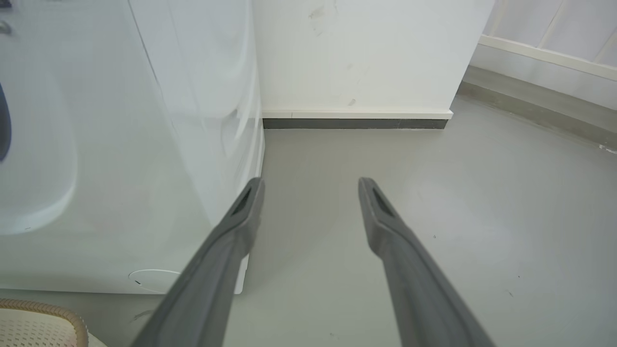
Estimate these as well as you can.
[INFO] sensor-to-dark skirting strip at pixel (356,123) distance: 34.3 inches
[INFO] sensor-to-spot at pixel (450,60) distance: 28.4 inches
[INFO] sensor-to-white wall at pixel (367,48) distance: 27.5 inches
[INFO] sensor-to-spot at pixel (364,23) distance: 25.8 inches
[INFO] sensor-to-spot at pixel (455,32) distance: 26.3 inches
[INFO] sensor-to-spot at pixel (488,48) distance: 44.9 inches
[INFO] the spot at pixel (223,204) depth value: 12.5 inches
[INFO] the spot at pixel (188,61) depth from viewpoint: 8.3 inches
